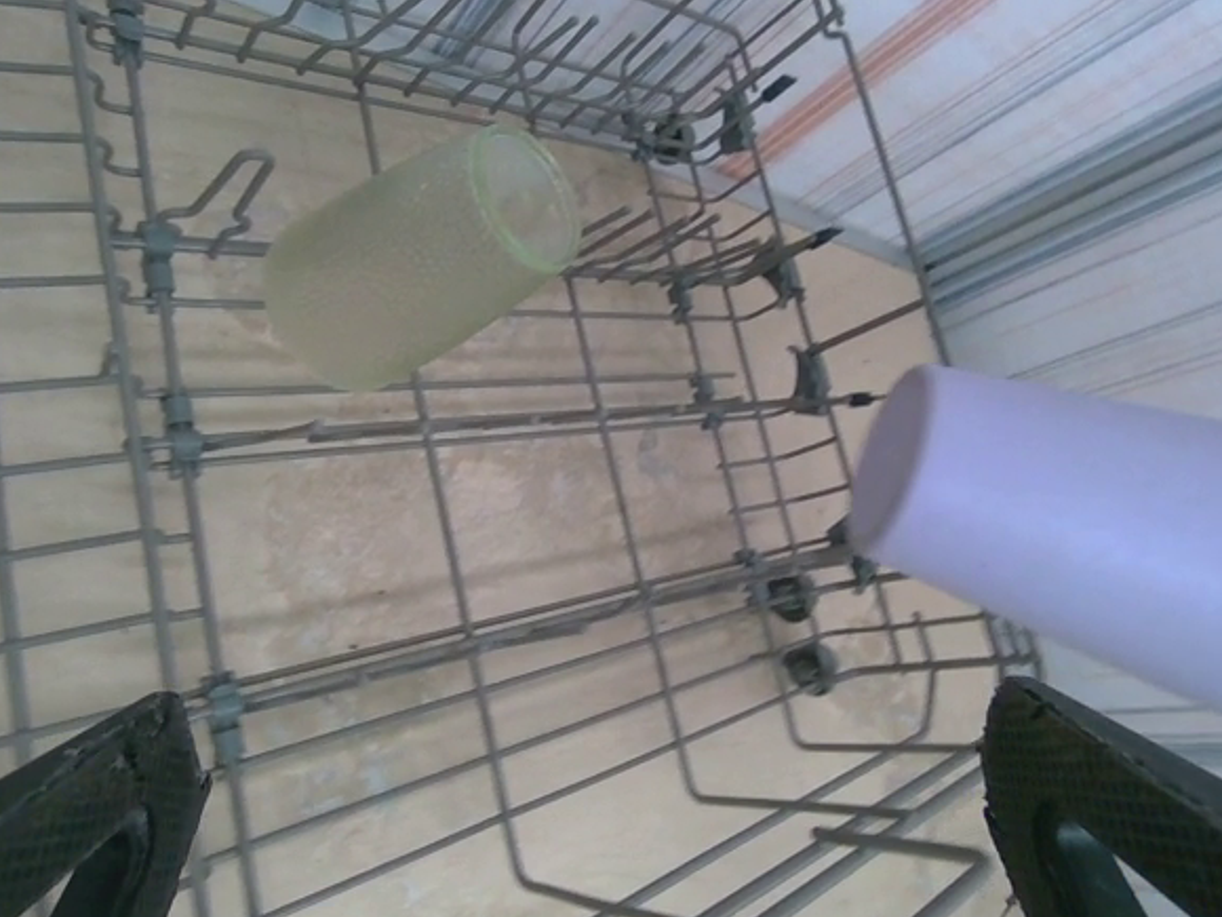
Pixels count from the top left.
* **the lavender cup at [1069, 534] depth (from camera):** 20.9 cm
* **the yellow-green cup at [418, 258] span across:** 7.0 cm
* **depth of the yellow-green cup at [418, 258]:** 29.5 cm
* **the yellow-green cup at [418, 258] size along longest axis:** 13.2 cm
